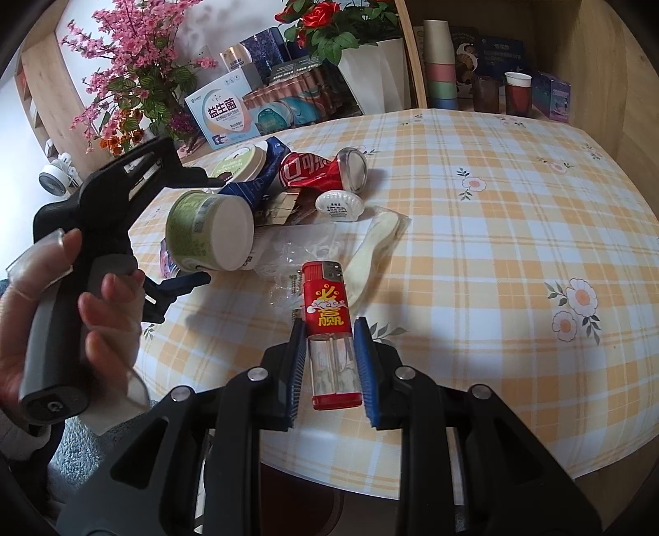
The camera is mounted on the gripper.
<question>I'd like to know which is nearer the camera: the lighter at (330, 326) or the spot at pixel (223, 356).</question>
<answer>lighter at (330, 326)</answer>
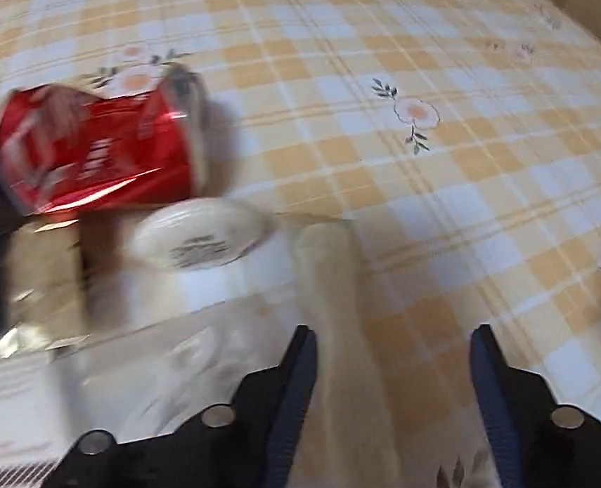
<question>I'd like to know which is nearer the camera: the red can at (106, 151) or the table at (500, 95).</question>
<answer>red can</answer>
